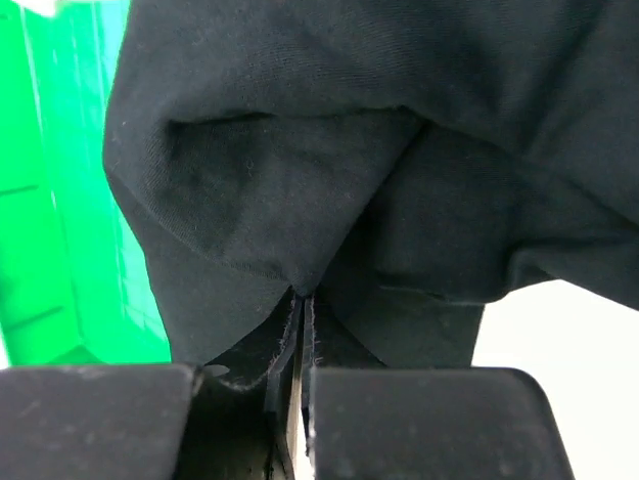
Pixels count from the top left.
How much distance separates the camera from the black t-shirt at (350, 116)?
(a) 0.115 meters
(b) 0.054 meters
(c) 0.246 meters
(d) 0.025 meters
a

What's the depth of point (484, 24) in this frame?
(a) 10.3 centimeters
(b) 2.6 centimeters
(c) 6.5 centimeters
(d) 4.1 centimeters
a

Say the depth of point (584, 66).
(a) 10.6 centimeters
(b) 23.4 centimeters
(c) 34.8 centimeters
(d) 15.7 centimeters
a

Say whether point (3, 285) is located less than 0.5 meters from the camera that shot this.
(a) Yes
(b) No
a

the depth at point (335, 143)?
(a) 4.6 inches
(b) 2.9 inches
a

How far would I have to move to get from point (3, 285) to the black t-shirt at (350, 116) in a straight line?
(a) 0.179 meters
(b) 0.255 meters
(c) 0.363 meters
c

